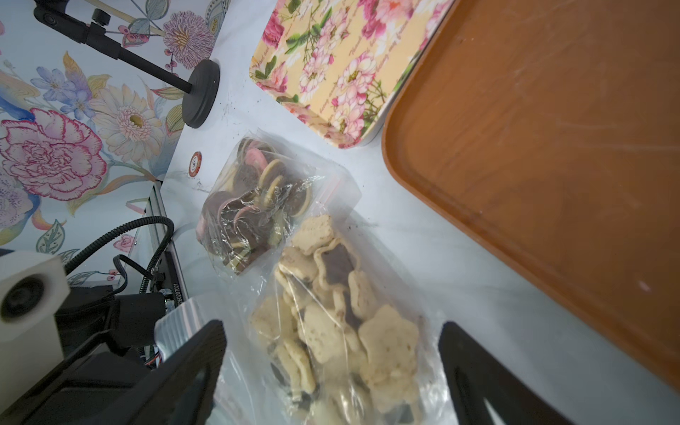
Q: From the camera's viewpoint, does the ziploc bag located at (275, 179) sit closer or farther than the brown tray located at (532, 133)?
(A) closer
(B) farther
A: (B) farther
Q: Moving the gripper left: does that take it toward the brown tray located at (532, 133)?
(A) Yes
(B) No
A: (B) No
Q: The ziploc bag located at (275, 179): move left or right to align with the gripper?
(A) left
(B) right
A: (B) right
